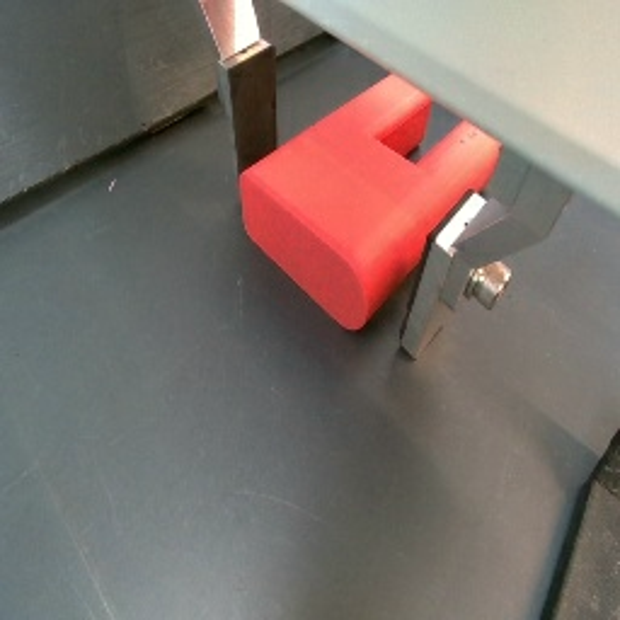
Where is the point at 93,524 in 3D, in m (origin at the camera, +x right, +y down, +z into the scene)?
(-0.055, 0.042, 0.099)

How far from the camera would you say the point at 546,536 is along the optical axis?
0.328ft

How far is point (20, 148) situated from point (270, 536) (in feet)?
0.512

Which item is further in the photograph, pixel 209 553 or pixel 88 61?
pixel 88 61

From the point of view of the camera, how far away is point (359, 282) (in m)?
0.118

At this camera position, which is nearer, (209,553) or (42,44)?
(209,553)

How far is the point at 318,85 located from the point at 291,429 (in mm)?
173

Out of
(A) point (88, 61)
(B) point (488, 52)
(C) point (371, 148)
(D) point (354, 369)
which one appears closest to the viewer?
(B) point (488, 52)

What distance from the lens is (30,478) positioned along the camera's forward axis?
105 millimetres

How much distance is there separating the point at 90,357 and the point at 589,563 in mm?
148

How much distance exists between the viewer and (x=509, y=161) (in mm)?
90

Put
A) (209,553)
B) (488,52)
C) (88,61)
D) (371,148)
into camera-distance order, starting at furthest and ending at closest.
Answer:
(88,61) → (371,148) → (209,553) → (488,52)

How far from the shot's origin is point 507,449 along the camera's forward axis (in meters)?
0.112

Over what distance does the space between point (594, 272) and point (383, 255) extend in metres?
0.096

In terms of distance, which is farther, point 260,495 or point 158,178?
point 158,178

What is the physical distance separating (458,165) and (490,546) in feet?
0.335

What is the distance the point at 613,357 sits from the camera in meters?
0.130

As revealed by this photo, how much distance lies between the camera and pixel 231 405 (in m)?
0.118

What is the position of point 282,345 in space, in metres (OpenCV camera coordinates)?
(-0.007, 0.008, 0.130)

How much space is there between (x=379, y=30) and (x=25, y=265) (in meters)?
0.147

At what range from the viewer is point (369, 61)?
24.8cm

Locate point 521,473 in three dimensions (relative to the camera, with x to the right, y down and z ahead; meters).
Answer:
(0.063, 0.035, 0.109)

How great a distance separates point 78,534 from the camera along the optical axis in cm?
9.8
